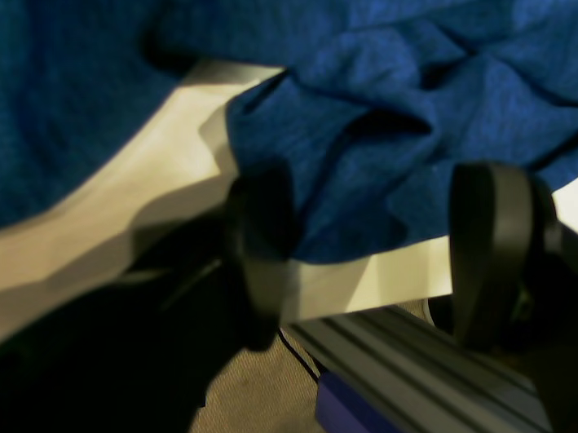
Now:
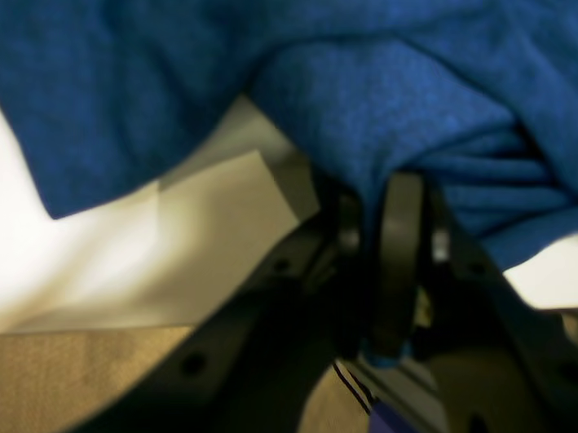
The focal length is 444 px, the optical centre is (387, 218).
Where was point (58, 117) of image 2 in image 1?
moved
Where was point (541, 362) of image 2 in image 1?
on the gripper
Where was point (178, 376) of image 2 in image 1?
on the gripper
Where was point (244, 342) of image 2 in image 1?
on the gripper
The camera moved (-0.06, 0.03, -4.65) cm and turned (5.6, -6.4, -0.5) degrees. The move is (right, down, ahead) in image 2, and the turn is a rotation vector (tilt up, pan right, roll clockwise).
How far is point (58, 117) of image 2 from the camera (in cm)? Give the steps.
Match in image 1: it moved, so can't triangulate
Estimated depth ≈ 11.0 cm
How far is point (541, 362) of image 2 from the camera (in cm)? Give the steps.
Match in image 1: it moves with the camera, so can't triangulate
Estimated depth ≈ 6.5 cm
